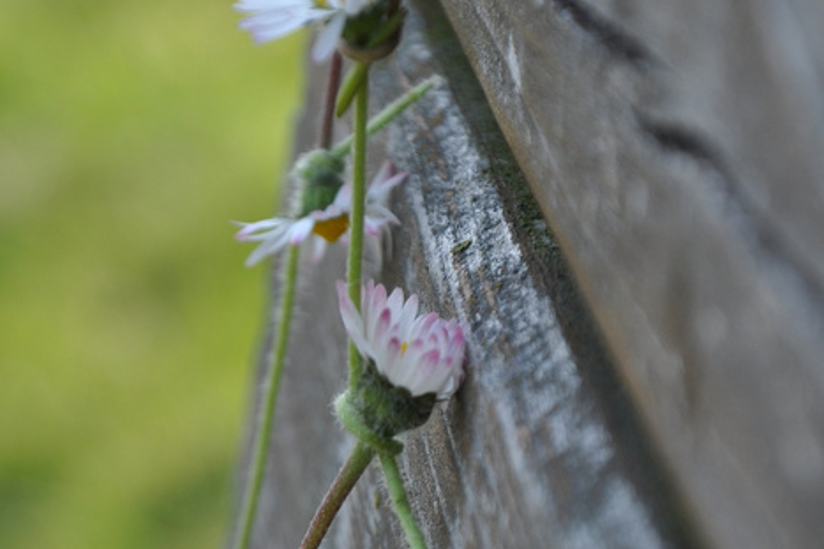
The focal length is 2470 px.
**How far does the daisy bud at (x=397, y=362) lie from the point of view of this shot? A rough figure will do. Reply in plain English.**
In this image, the depth of the daisy bud at (x=397, y=362) is roughly 0.25 metres.

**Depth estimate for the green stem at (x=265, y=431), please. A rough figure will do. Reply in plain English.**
From the viewpoint of this photo, the green stem at (x=265, y=431) is 0.32 metres away.

